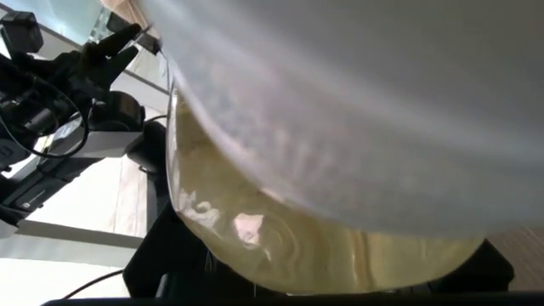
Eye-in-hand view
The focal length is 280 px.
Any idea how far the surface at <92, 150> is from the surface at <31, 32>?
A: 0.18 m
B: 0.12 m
A: 0.18 m
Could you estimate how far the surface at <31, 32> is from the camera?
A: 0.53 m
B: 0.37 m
B: 0.37 m
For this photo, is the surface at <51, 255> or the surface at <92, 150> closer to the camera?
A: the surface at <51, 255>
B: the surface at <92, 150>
B: the surface at <92, 150>
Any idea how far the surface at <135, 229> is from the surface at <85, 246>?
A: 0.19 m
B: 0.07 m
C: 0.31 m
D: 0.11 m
C: 0.31 m
